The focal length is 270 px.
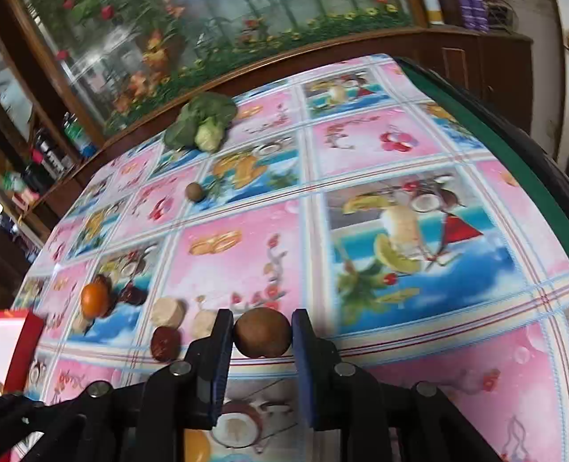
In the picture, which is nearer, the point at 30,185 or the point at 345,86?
the point at 345,86

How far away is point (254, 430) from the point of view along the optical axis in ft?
0.370

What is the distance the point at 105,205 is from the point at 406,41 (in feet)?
4.088

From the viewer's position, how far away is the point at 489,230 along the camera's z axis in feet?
0.478

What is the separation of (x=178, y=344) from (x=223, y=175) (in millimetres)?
205

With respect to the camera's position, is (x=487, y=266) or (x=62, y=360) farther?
(x=62, y=360)

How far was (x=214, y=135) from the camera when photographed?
1.192ft

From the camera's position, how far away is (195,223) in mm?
260

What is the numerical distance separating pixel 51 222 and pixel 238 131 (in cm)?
210.4

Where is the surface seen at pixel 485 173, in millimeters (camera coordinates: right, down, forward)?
(169, -51, 179)

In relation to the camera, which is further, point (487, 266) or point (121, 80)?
point (121, 80)

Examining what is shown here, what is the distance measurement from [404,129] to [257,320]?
0.253 metres

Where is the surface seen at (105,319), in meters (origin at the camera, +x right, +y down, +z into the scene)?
(-0.169, 0.082, 0.209)

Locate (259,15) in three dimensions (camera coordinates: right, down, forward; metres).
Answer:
(-0.080, -0.946, 0.917)

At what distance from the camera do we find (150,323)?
0.188 metres

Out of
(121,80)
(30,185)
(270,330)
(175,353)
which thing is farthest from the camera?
(30,185)

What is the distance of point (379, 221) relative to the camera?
185mm

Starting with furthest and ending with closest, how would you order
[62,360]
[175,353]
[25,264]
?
[25,264] → [62,360] → [175,353]

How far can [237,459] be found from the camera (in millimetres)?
102

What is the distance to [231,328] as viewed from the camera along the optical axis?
103 mm

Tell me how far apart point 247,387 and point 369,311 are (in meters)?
0.080

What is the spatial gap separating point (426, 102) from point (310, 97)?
179mm

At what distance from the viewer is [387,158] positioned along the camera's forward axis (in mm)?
232
